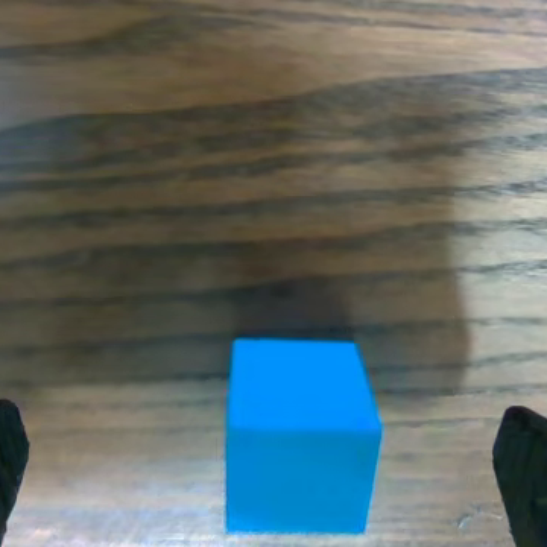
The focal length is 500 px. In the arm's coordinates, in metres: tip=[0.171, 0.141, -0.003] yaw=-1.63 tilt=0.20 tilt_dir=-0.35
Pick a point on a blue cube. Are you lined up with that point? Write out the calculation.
Blue cube: at (301, 418)
Going straight down, the gripper lands at: (262, 426)
Offset right in the image: about 0.007 m
Offset up in the image: about 0.014 m
Image right, in the arm's axes = (cos(yaw), sin(yaw)) = (cos(-1.63), sin(-1.63)) = (-0.059, -0.998)
Image up, in the arm's axes = (-sin(yaw), cos(yaw)) = (0.998, -0.059)
Move = offset right * image right + offset up * image up = 0.007 * (-0.059, -0.998) + 0.014 * (0.998, -0.059) = (0.014, -0.008) m
Target = tip + move = (0.171, 0.141) + (0.014, -0.008) = (0.185, 0.133) m
Distance to move = sqrt(0.014^2 + (-0.008)^2) = 0.016 m
Lined up (within 0.02 m)? 0.016 < 0.02, so yes
